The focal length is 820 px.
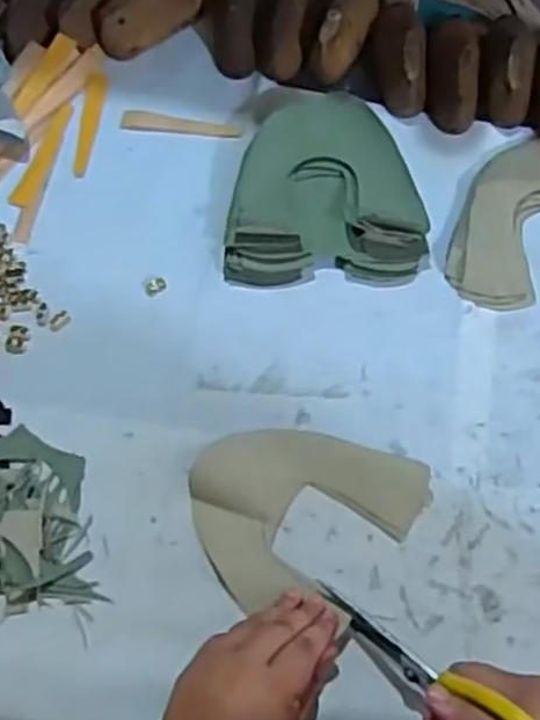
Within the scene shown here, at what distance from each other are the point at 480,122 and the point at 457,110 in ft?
0.13

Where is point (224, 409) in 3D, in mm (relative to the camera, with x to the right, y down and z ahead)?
(-36, 39, 659)

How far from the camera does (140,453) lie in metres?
0.64

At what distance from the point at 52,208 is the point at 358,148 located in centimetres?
27.8

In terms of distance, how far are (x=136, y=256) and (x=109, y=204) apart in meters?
0.06

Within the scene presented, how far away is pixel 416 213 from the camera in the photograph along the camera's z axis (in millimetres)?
696

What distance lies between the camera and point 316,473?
0.63 metres

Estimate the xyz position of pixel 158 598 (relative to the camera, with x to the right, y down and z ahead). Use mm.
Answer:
(-79, 169, 599)

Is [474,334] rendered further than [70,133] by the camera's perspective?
No

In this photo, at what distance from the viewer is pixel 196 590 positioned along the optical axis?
0.60 meters

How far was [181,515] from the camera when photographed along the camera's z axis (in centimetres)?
62.5

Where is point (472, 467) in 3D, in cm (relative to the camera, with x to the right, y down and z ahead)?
(15.7, 8.4, 63.2)

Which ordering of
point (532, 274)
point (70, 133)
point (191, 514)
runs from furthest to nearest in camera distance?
point (70, 133) → point (532, 274) → point (191, 514)

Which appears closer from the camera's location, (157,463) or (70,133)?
(157,463)

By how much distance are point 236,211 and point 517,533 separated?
0.34 m

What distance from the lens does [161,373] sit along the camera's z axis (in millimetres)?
672

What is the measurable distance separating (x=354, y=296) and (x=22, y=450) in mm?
292

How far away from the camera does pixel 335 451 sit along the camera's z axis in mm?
631

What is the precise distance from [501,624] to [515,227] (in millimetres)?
333

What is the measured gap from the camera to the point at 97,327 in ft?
2.26

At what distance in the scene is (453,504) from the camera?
2.033 ft

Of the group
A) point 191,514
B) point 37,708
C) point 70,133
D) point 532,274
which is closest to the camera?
point 37,708

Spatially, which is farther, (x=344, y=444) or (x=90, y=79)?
(x=90, y=79)
